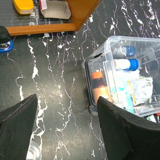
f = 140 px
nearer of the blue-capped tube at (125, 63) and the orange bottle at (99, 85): the orange bottle
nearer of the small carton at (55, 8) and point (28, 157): point (28, 157)
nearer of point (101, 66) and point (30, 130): point (30, 130)
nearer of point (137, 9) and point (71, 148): point (71, 148)
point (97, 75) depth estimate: 0.341 m
